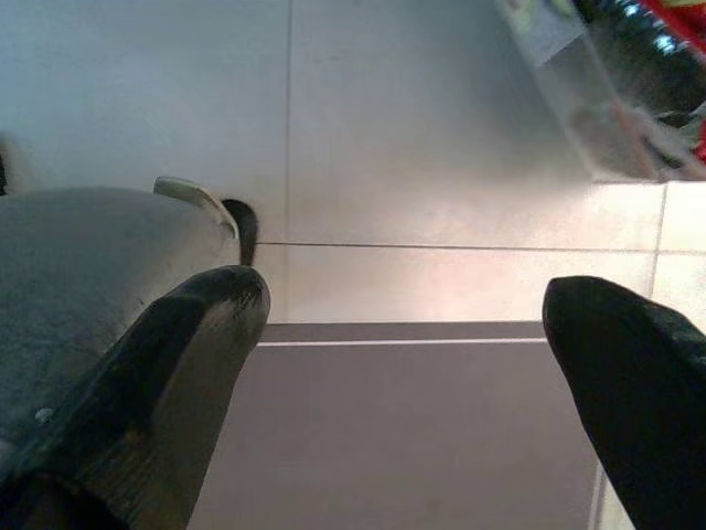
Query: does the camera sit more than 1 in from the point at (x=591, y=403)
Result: yes
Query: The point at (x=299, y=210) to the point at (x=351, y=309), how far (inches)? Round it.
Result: ~6 in
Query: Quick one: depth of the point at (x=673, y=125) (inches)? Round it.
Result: ~14 in
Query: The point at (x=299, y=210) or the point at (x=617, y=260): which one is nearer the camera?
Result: the point at (x=299, y=210)
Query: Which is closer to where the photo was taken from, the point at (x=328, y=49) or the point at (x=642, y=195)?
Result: the point at (x=328, y=49)
